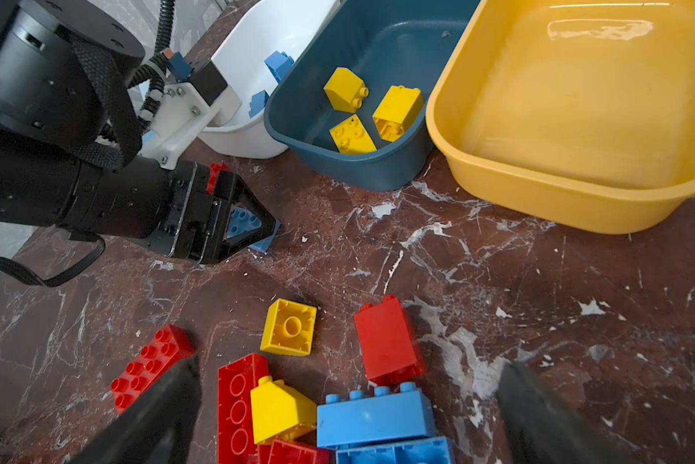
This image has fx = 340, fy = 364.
The vertical direction in the image that takes the gripper toward the long blue brick at (388, 417) is down.
The side of the image the yellow tub at (591, 107) must move toward to reach the long blue brick at (388, 417) is the left.
If the yellow lego at (395, 115) were picked up and set down at the yellow tub at (591, 107), it would have traveled across the image to the right.
Vertical direction of the long blue brick at (388, 417) from the yellow tub at (591, 107) in the frame: down
